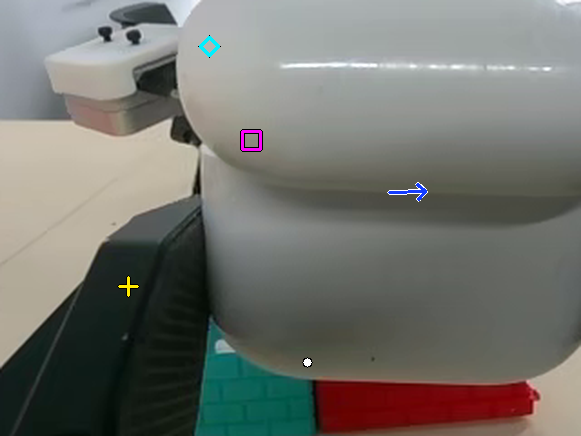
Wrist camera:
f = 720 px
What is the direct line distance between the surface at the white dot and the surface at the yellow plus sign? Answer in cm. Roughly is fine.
3 centimeters
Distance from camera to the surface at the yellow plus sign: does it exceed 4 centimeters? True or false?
true
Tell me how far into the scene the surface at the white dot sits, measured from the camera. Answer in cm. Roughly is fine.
9 centimeters
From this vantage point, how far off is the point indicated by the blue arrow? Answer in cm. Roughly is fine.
8 centimeters
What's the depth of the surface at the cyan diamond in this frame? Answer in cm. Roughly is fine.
8 centimeters
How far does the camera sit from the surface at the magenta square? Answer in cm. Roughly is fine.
8 centimeters
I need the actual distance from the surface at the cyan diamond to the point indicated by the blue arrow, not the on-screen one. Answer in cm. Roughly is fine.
3 centimeters
